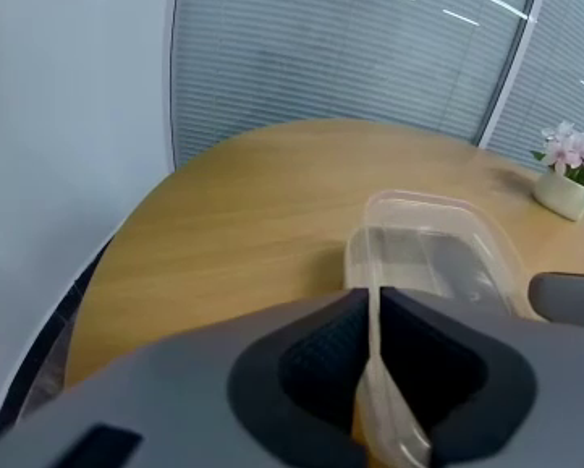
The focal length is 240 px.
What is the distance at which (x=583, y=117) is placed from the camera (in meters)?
0.42

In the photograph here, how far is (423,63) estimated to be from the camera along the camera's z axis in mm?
501

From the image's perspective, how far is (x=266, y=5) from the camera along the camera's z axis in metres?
0.49

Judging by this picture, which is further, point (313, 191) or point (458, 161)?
point (458, 161)

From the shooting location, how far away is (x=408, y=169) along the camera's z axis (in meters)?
0.37

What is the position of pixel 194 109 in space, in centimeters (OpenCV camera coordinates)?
(-33.1, -37.7, 73.3)

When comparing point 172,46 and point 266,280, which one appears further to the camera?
point 172,46

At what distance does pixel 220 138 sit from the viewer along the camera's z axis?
78.6cm

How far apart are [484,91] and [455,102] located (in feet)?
0.36

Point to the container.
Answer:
(421, 253)

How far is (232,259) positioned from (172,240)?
0.190 feet

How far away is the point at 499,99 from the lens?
48.7 cm

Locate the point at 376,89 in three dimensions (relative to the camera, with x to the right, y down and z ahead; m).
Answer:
(0.223, -0.410, 0.585)

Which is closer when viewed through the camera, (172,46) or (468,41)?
(468,41)

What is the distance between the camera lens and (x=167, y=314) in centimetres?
17.2

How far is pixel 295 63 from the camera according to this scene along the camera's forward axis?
583 mm

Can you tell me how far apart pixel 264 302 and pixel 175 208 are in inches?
5.44

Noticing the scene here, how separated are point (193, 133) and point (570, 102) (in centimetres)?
136.1
